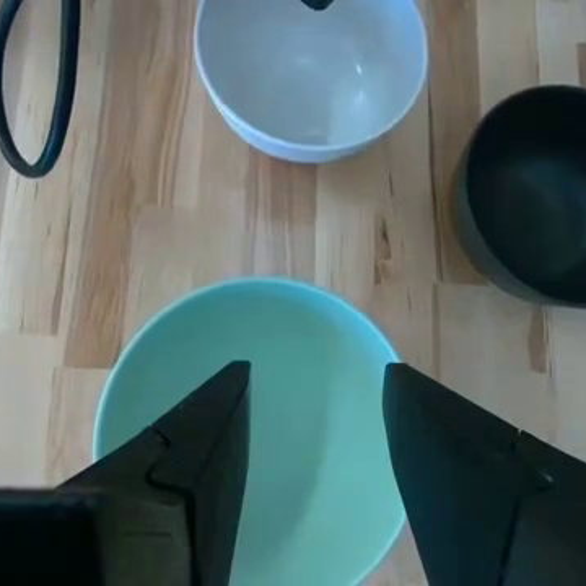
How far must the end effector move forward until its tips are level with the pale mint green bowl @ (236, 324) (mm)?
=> 141mm.
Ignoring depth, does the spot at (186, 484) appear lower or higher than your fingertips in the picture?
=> Lower.
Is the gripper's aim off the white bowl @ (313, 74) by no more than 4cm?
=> No.
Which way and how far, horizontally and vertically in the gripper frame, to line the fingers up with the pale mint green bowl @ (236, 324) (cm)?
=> 3.1cm left; 4.5cm down.
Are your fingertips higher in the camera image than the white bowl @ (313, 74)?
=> No.
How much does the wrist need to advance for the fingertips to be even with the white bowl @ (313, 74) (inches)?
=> 13.4in.
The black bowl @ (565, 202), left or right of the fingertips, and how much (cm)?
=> 20.8cm right.
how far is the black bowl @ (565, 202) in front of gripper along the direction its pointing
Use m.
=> 0.305m.
